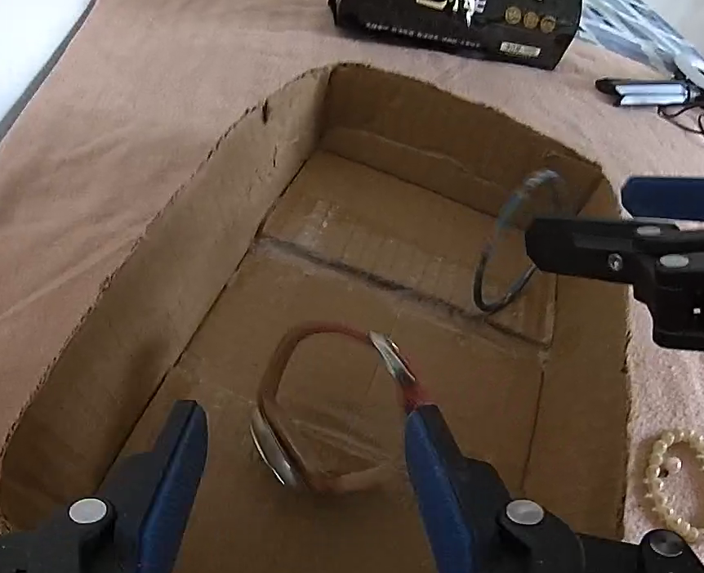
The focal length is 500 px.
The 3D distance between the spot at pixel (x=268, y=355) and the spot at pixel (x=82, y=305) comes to 8.8 cm.
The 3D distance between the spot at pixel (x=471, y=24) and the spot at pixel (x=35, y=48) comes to 37.1 cm.
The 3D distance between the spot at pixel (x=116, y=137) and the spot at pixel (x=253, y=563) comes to 25.0 cm.
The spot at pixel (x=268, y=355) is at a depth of 20.6 cm.
